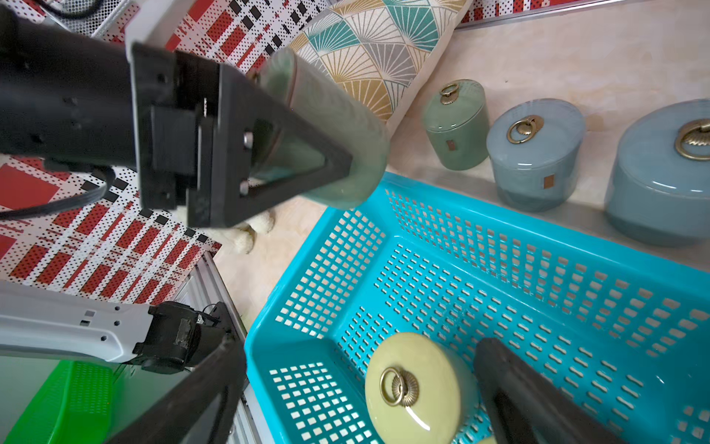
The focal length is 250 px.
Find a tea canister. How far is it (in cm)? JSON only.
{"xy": [536, 134], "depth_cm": 23.5}
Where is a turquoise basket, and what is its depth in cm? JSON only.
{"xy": [432, 262], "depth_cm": 32.8}
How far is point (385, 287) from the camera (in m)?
0.348
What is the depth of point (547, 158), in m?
0.226
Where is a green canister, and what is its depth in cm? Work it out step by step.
Pixel: (455, 119)
Edge pixels: (426, 130), (488, 120)
Span in the image = √((488 − 426)² + (130 − 120)²) = 63 px
Actual span ≈ 7.7 cm
Depth = focal length × actual span / span in the image = 250 × 7.7 / 63 = 30.6 cm
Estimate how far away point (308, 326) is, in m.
0.334
